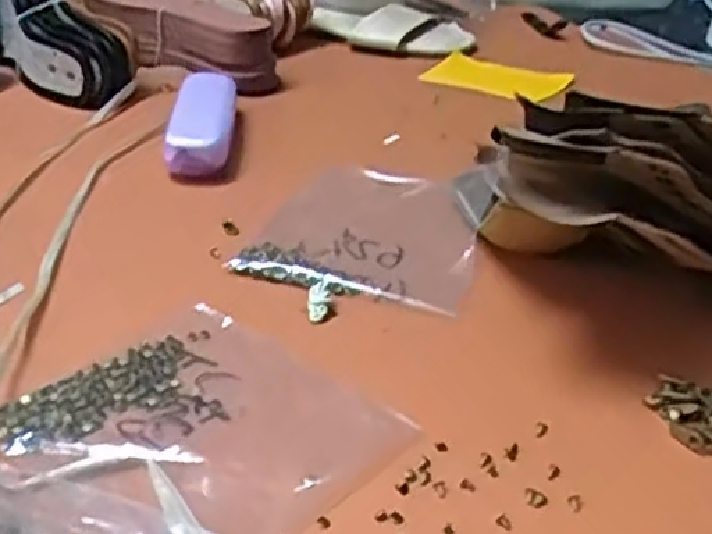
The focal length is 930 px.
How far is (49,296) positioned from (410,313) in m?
0.203

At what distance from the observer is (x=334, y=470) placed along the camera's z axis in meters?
0.413

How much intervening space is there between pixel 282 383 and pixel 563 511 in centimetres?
14.8

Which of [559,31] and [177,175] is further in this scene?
[559,31]

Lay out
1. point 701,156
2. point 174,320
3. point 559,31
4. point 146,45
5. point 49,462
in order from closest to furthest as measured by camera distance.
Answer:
1. point 49,462
2. point 701,156
3. point 174,320
4. point 146,45
5. point 559,31

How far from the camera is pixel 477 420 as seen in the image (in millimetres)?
442

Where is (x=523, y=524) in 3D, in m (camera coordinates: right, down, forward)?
(0.070, 0.108, 0.391)

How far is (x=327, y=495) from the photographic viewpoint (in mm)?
400

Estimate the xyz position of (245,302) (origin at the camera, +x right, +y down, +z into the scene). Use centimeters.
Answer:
(-6.2, 2.0, 52.1)

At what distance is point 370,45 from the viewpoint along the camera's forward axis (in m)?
0.876

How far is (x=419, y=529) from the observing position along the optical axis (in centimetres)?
38.7

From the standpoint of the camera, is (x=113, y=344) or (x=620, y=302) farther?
(x=620, y=302)

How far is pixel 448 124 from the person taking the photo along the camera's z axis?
74.0 centimetres

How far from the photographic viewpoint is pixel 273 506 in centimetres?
39.1

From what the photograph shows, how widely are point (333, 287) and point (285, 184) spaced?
5.71 inches

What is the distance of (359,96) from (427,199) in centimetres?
20.3

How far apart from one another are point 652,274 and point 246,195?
271mm

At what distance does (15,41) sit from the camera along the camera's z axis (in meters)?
0.787

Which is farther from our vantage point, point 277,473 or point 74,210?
point 74,210

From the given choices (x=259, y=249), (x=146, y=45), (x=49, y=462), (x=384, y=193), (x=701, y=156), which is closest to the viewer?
(x=49, y=462)

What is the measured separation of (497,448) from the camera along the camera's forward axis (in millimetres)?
428

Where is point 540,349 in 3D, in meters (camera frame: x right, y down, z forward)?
(0.099, 0.044, 0.499)

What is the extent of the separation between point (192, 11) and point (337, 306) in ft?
1.264
